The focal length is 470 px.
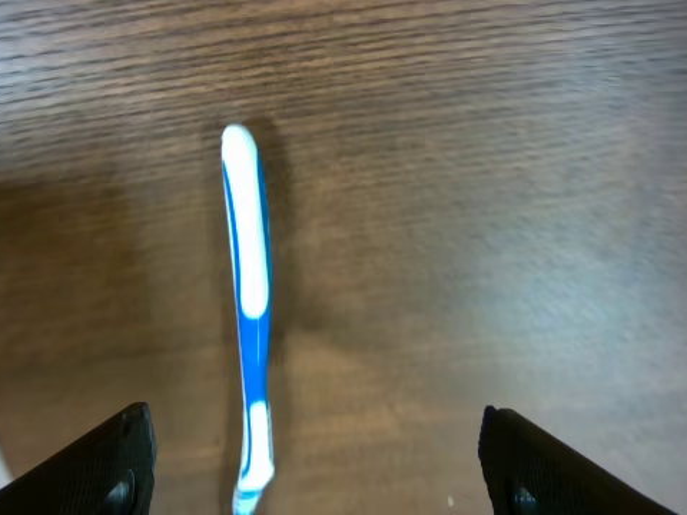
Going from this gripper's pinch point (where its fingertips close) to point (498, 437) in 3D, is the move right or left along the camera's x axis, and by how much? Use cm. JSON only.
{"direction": "right", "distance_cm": 3.3}

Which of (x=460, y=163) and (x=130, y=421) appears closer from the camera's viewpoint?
(x=130, y=421)

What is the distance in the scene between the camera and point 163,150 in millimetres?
112

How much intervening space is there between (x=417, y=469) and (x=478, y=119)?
125 mm

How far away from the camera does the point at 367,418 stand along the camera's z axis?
0.516 ft

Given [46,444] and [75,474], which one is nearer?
[75,474]

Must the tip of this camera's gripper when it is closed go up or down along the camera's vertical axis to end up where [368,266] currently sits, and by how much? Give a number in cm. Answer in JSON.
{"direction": "up", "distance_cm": 3.2}

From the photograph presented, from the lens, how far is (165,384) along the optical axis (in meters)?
0.14

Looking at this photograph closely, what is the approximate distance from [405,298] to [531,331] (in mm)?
44

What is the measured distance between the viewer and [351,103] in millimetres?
112

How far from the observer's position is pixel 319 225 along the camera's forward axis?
0.12 metres

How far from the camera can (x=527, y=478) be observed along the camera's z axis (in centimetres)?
7.7

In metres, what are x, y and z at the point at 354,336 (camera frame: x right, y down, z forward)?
(0.003, 0.024, 0.142)

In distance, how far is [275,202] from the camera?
0.397 feet

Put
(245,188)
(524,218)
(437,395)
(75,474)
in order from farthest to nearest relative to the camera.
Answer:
(437,395)
(524,218)
(245,188)
(75,474)

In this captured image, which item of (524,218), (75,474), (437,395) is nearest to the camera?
(75,474)

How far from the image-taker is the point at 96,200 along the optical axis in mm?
115

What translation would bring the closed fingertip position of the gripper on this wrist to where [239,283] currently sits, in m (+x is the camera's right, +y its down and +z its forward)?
(-0.023, -0.028, 0.024)

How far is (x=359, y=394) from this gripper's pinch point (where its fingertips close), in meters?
0.06

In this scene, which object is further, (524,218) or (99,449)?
(524,218)

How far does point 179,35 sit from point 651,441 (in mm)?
209

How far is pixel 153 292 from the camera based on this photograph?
0.421 feet

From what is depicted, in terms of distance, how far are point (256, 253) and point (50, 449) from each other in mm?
105

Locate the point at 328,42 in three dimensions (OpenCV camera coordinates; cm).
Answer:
(-0.3, -4.9, 10.6)

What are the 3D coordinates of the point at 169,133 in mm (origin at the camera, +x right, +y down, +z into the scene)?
(-42, -30, 110)

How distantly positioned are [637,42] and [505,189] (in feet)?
0.15
